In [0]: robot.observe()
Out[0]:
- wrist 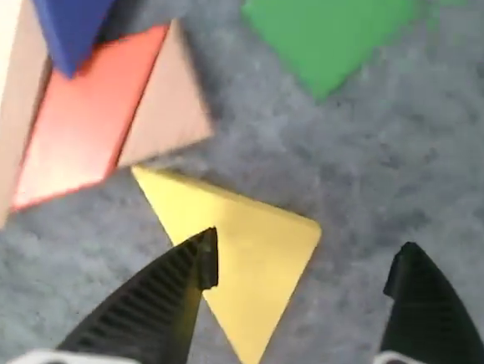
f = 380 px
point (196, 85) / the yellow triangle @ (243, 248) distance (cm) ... 5.9
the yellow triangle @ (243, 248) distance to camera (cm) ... 13.5
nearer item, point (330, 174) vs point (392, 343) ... point (392, 343)
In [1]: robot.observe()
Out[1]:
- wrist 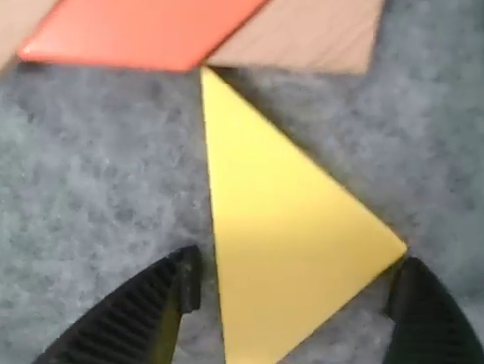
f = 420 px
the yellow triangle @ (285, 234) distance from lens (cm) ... 11.0
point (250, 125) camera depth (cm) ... 9.8
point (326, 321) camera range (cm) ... 12.7
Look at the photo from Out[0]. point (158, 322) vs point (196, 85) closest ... point (158, 322)
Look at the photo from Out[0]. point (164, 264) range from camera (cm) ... 10.4
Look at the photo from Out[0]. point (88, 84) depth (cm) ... 11.1
